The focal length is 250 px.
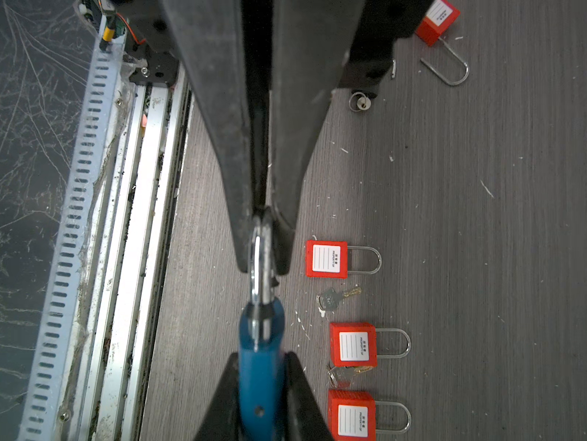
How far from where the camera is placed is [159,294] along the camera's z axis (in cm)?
28.4

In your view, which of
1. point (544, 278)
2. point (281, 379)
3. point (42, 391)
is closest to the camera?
point (281, 379)

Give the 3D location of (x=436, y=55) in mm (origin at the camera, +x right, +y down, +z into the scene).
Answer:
(181, -199, 345)

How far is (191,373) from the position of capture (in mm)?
272

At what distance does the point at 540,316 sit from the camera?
31.6 centimetres

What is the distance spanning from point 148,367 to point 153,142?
10.32 inches

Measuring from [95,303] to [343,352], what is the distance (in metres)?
0.289

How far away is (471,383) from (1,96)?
0.667 meters

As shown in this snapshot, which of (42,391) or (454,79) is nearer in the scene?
(42,391)

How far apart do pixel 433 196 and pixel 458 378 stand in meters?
0.193

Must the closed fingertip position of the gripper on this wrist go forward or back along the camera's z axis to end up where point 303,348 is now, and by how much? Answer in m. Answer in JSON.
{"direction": "forward", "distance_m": 0.194}

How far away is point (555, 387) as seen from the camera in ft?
1.012

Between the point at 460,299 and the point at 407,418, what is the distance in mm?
138

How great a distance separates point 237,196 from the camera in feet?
0.234

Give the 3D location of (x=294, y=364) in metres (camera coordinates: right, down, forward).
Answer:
(0.000, 0.044, 0.081)

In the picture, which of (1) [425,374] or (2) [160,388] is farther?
(1) [425,374]

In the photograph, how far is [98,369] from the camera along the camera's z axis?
0.855 feet

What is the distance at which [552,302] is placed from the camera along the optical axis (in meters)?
0.319

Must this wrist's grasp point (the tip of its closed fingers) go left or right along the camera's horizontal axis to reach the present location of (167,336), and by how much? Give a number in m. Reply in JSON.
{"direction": "left", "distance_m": 0.137}

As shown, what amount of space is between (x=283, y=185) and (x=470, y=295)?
33.0 cm

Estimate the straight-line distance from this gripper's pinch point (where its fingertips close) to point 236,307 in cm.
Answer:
20.6

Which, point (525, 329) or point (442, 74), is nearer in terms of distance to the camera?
point (525, 329)

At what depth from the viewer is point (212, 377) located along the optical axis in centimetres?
27.4

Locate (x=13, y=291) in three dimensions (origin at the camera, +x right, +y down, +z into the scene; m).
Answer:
(-0.338, 0.080, 0.257)

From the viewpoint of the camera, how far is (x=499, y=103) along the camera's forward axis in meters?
0.344

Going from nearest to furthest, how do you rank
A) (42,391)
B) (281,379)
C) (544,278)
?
(281,379), (42,391), (544,278)

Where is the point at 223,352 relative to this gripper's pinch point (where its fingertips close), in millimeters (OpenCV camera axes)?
(-70, 92, 185)
